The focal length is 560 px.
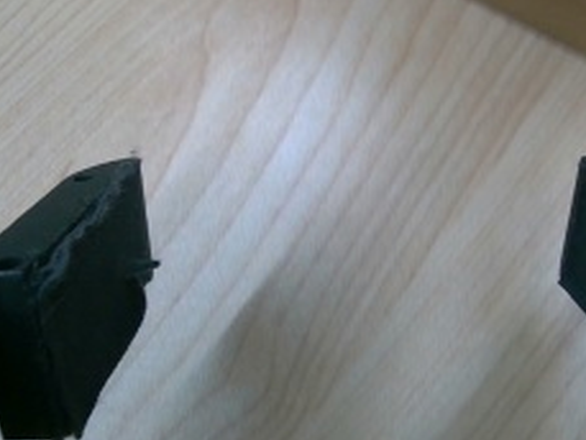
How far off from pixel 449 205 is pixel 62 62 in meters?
0.111

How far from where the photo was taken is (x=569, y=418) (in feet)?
0.337

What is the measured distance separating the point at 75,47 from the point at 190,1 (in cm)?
3.4

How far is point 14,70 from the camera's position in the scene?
156mm

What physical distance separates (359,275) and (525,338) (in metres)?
0.036

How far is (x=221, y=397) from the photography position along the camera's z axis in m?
0.115

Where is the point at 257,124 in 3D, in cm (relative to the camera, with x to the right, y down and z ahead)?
(-0.9, -2.4, 13.7)

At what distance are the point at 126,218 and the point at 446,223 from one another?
69mm

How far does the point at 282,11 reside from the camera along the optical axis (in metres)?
0.148

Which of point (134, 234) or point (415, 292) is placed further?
point (415, 292)

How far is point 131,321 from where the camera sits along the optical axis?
0.276 ft

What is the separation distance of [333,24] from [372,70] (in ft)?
0.059

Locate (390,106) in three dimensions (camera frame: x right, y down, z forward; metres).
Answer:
(0.024, -0.027, 0.132)

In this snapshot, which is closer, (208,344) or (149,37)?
(208,344)

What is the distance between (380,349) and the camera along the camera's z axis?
0.113 meters

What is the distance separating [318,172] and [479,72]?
46mm

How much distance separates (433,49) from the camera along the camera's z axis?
0.136 metres

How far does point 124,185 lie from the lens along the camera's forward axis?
3.21 inches

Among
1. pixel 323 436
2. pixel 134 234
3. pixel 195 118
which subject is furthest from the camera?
pixel 195 118

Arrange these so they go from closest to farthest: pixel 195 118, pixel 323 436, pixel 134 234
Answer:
pixel 134 234 → pixel 323 436 → pixel 195 118

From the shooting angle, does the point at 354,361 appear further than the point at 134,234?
Yes

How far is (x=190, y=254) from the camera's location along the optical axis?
12.8 centimetres

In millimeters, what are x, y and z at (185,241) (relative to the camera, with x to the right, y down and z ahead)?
(-24, 5, 129)
